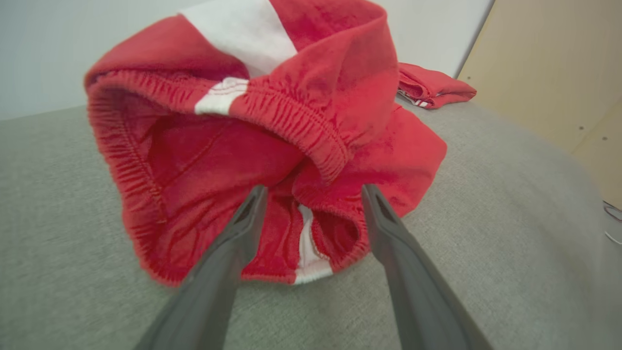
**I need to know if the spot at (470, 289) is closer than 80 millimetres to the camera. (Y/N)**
N

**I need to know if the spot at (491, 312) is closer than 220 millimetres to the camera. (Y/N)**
Y

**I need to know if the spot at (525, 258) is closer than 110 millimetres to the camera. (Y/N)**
N

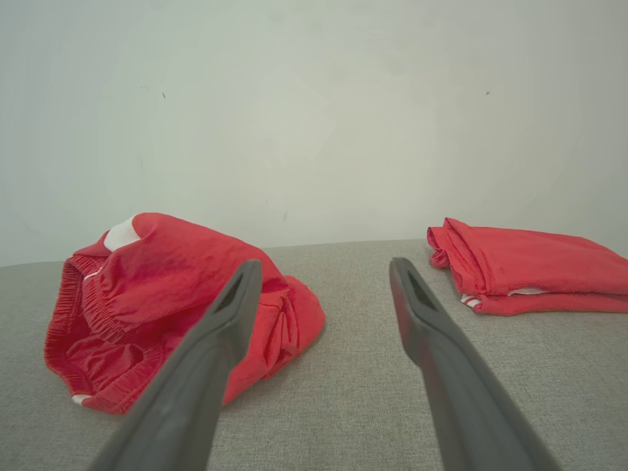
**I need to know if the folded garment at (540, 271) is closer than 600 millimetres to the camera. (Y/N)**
Y

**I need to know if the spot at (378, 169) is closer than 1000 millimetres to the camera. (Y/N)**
Y

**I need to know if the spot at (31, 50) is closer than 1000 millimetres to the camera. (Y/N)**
Y

